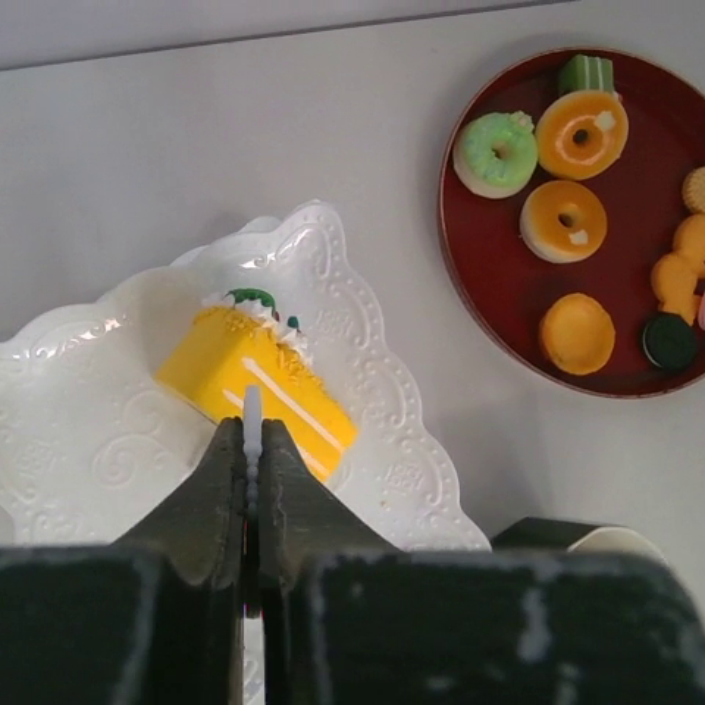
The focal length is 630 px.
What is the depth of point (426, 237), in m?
0.521
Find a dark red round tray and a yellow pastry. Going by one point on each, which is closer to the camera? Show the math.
Dark red round tray: pixel (685, 138), depth ≈ 56.3 cm
Yellow pastry: pixel (238, 351), depth ≈ 19.3 cm
Comparison: 19.3 < 56.3
Answer: yellow pastry
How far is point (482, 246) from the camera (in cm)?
52.0
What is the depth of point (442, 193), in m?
0.503
